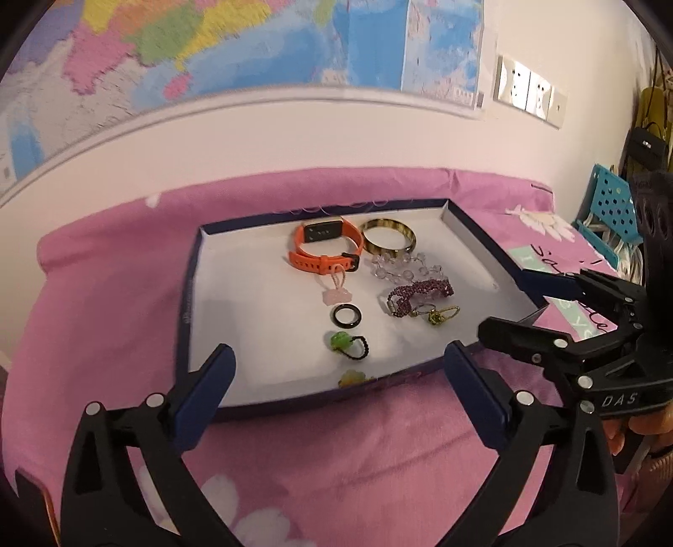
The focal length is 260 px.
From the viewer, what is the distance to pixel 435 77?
0.264m

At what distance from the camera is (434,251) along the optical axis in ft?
0.878

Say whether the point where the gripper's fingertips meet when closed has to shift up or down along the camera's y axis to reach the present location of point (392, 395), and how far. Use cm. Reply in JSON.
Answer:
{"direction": "down", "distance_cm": 4.8}

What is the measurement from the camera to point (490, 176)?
1.276 ft

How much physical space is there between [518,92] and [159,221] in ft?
1.957

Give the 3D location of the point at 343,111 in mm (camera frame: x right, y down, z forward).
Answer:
(6, -200, 279)

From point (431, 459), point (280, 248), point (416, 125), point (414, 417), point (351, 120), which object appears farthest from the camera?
point (416, 125)

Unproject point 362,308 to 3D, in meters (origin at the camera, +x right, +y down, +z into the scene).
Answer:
(0.019, 0.029, 0.207)

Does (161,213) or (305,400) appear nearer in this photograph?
(305,400)

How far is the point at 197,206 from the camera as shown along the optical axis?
28.0 centimetres

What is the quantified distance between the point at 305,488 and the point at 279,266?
18.3cm

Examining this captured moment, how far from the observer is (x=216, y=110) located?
234 millimetres

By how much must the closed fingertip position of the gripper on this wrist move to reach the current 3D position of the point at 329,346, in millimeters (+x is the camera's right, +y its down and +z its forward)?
(-7, 19, 50)

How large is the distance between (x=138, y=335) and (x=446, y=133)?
459 millimetres

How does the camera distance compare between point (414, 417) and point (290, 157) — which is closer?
point (414, 417)

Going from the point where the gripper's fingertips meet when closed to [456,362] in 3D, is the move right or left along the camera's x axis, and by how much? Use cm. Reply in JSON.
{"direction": "right", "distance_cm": 5.0}

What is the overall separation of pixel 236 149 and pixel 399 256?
0.754ft

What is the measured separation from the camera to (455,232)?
29.9 centimetres

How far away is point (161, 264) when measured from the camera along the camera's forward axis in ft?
0.786

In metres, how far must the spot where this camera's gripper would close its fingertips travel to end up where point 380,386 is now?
0.047

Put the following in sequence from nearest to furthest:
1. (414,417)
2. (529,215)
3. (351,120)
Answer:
1. (414,417)
2. (351,120)
3. (529,215)

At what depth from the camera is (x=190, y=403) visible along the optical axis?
0.066 m

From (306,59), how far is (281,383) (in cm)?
32.4

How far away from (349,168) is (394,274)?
17.4 centimetres

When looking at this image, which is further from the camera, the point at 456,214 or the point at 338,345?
the point at 456,214

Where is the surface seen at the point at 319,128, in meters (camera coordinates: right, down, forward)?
(-0.024, -0.179, 0.287)

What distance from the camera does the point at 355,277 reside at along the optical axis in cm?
23.1
